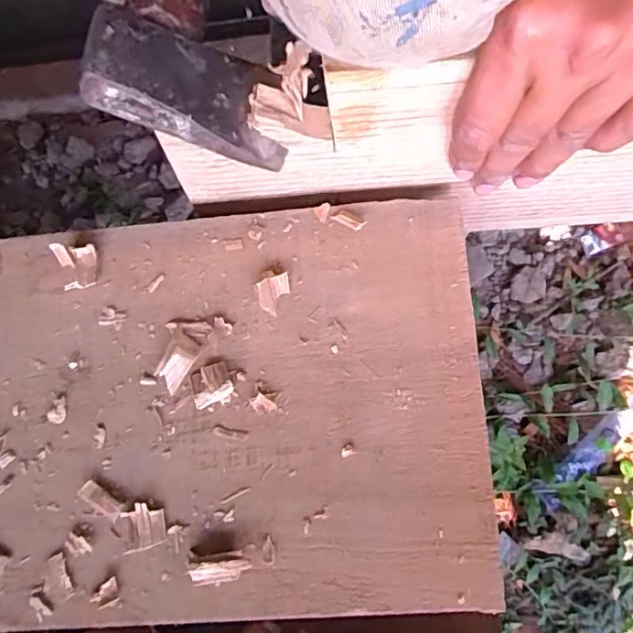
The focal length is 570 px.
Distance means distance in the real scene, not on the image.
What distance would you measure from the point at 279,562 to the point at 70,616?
9.1 cm

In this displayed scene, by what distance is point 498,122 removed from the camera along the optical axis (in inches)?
9.05

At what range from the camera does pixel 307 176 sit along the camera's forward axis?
29.8 cm

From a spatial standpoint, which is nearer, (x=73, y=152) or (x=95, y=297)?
(x=95, y=297)

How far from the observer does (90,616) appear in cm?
23.9

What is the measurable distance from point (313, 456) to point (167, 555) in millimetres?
75

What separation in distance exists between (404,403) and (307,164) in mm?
129

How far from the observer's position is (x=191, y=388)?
10.62 inches

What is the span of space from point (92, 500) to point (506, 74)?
9.75 inches

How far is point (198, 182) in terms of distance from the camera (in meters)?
0.304

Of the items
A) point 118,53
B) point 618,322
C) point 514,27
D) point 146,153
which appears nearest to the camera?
point 514,27

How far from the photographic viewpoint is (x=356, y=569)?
235 mm

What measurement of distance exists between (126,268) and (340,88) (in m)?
0.145

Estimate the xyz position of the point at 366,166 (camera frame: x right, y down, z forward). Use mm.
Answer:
(26, -77, 291)

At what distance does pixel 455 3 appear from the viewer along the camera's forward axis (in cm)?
16.0

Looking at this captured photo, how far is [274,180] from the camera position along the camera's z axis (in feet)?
0.984

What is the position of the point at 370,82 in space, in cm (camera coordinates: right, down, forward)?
(2.3, -9.8, 23.8)

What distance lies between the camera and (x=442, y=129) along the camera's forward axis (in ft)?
0.870

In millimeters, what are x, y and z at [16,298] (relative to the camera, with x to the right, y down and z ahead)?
(-159, -9, 299)

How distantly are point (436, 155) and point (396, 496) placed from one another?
16.5cm

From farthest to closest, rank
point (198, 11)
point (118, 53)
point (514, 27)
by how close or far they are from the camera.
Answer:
1. point (198, 11)
2. point (118, 53)
3. point (514, 27)

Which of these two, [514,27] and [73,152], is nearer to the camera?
[514,27]
